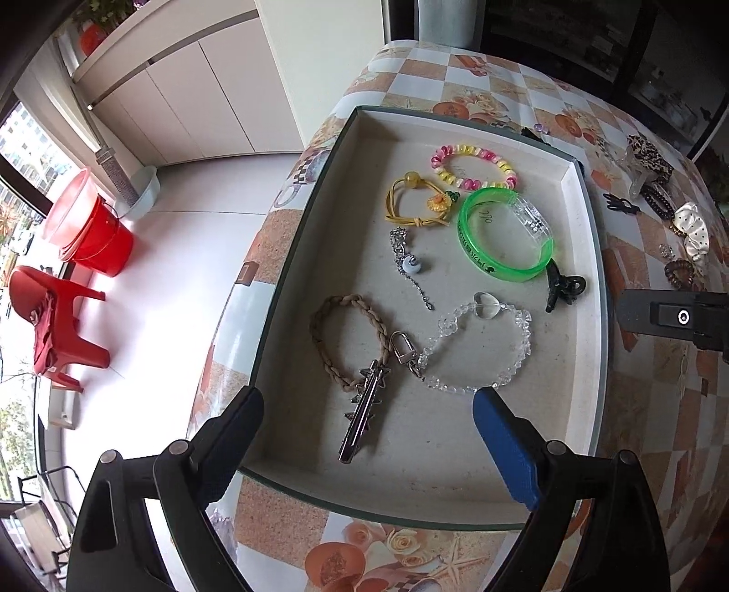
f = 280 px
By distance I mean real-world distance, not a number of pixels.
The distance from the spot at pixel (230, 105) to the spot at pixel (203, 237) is 50.8 centimeters.
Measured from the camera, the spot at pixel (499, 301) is 17.5 centimeters away.
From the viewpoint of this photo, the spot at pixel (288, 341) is 17.4 centimeters away.
